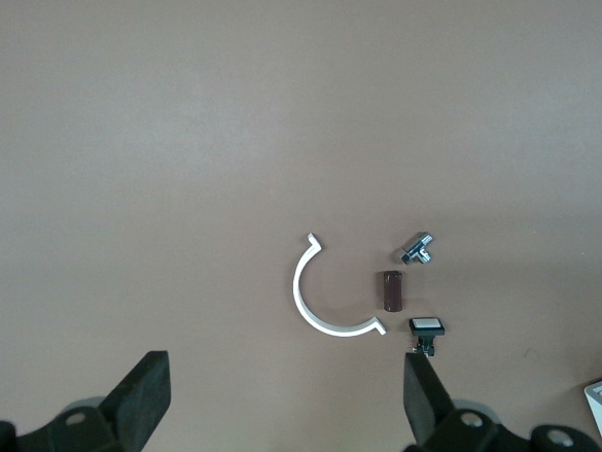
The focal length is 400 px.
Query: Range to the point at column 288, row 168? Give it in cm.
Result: 63.2 centimetres
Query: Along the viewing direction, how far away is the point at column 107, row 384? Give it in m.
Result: 0.706 metres
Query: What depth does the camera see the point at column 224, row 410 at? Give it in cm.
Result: 70.0 centimetres
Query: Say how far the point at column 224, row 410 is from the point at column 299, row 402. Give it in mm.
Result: 133 millimetres
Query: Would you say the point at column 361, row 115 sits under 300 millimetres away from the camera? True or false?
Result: false
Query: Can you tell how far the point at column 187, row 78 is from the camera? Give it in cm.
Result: 62.2 centimetres
